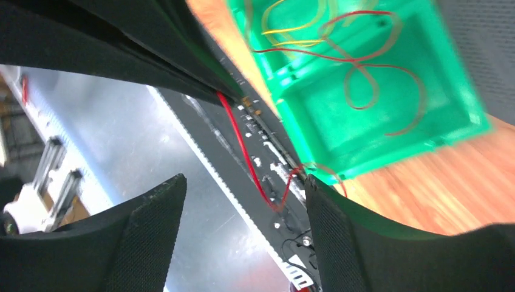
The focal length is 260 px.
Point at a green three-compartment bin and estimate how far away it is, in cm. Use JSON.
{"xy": [421, 114], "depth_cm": 28.2}
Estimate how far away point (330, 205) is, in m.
0.099
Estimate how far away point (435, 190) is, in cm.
29.5
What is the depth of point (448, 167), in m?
0.283
